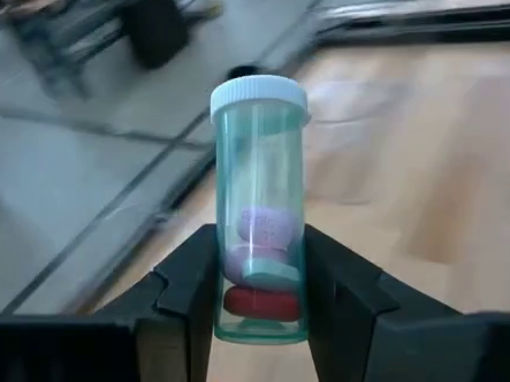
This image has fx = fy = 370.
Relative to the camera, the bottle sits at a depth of 0.096m.
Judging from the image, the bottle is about 0.066m long.
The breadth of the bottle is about 0.022m.
